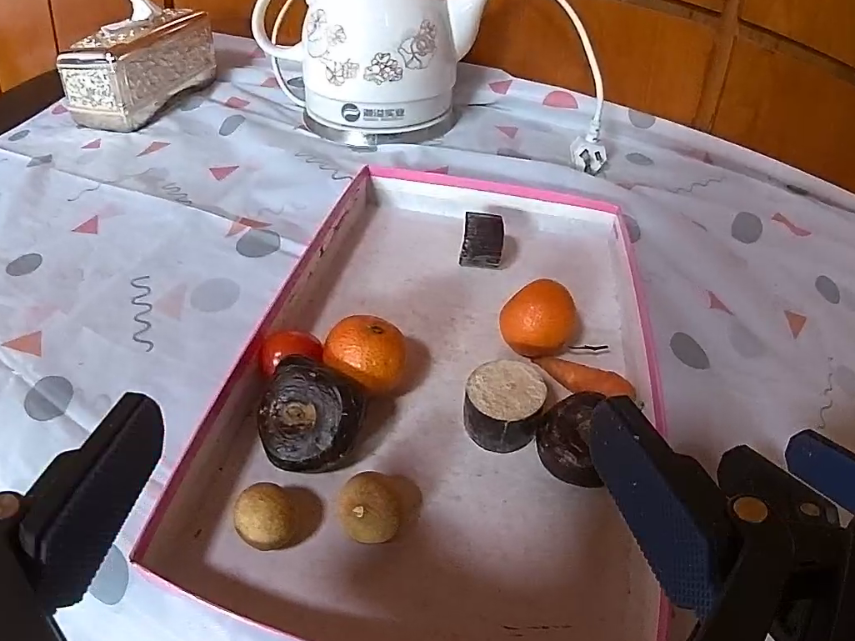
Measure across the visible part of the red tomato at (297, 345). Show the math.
Real size: about 2.9 cm
Endpoints: (259, 356), (319, 340)
Size in pixels = sqrt((319 - 259)^2 + (356 - 340)^2) = 62 px
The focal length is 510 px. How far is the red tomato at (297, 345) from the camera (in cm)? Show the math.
Depth = focal length * real size / size in pixels = 510 * 2.9 / 62 = 23.9 cm
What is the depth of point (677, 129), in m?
0.466
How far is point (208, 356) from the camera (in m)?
0.263
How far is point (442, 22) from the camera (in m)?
0.429
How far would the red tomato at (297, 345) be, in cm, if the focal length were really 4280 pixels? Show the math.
Depth = focal length * real size / size in pixels = 4280 * 2.9 / 62 = 200.2 cm
